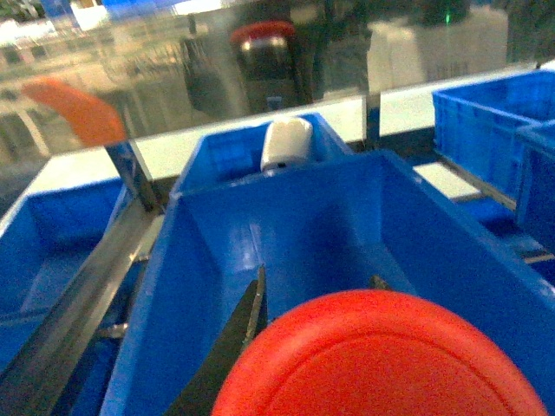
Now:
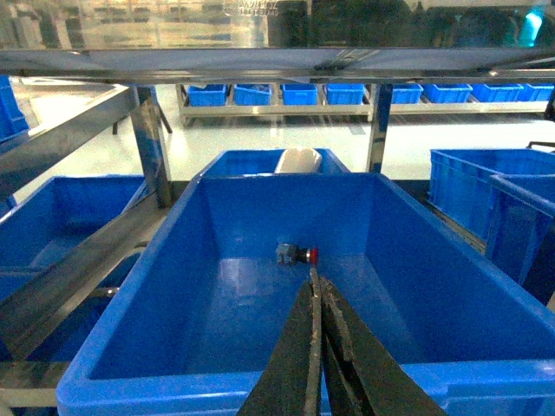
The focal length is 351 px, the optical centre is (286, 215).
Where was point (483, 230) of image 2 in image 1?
[506, 181]
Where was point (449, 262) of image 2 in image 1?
[501, 288]
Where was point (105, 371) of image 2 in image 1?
out of view
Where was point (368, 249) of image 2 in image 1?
[385, 236]
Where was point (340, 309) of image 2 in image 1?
on the gripper
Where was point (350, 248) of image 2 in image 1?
[364, 237]
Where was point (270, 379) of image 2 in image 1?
on the gripper
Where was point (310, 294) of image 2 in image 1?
on the gripper
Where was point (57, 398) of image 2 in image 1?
out of view
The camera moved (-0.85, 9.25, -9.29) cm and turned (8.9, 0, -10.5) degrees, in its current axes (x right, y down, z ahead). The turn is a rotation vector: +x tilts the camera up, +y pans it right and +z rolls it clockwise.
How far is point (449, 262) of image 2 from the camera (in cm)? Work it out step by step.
Same point in image 1: (501, 288)
Lens distortion: small
Without the rotation = (501, 288) rotated by (-8.9, 0, 10.5) degrees = (490, 388)
Disparity in y = 388 − 262 = 126 px
Pixels from centre = 388 − 215 = 173 px
Depth = (focal length × move down − pixels from centre × move ahead) ÷ disparity = (351 × 9.25 − 173 × (-9.29)) ÷ 126 = (3246.75 − (-1607.17)) ÷ 126 = 4853.92 ÷ 126 = 38.5 cm
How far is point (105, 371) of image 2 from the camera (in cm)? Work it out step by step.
Same point in image 1: out of view, so can't triangulate
Estimated depth ≈ 23.7 cm
